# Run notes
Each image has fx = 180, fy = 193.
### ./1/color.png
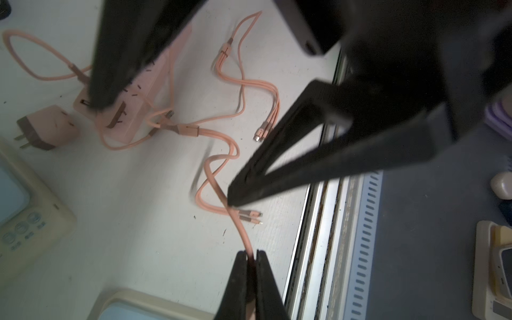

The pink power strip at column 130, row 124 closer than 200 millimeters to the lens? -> No.
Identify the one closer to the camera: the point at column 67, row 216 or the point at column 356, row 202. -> The point at column 67, row 216.
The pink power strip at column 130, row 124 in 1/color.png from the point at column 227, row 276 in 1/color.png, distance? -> Approximately 250 millimeters.
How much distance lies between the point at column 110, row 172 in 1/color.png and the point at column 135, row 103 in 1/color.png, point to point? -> Approximately 102 millimeters.
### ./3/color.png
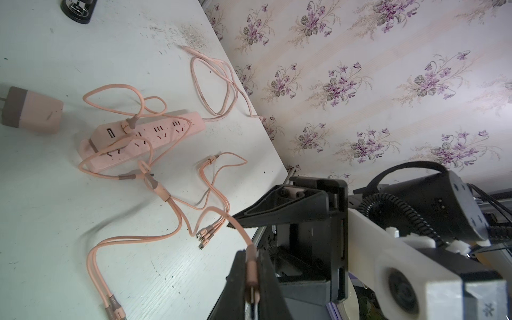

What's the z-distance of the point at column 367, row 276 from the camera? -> Approximately 137 millimeters.
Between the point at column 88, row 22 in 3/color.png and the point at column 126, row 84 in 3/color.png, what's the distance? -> Approximately 117 millimeters.
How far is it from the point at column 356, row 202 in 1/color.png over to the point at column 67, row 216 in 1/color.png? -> Approximately 443 millimeters.
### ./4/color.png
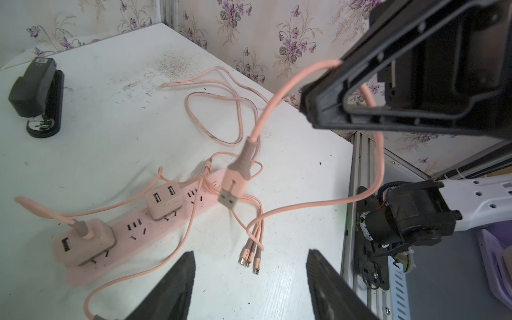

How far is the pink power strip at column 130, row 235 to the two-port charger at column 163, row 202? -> Approximately 64 millimeters.
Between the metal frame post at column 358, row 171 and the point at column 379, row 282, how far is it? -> Approximately 252 millimeters.
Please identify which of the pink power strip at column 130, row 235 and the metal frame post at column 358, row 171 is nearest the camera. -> The pink power strip.
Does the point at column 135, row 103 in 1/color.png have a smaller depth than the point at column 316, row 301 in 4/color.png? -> No.
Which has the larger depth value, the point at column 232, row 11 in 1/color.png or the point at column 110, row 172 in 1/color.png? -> The point at column 232, row 11 in 1/color.png.
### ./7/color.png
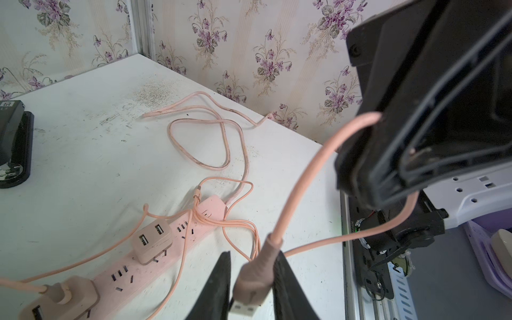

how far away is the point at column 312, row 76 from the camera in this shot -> Approximately 534 millimeters.
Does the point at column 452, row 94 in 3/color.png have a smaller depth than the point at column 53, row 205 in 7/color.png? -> No.
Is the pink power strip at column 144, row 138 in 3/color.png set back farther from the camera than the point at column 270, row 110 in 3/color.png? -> No.
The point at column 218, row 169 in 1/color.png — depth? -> Approximately 293 millimeters.
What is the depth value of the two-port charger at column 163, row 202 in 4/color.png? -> Approximately 224 millimeters.
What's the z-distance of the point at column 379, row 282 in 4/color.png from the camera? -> Approximately 324 millimeters.
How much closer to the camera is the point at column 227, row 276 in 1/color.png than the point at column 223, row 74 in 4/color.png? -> 258 millimeters.
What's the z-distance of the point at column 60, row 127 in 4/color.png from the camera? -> Approximately 300 millimeters.
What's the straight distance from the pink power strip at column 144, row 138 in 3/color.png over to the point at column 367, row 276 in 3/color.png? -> Approximately 338 millimeters.
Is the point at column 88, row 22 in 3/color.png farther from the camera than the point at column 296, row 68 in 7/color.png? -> No.
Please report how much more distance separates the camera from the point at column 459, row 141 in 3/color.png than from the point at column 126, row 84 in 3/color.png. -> Approximately 205 millimeters.
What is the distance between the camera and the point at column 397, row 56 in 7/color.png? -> Approximately 65 millimeters.
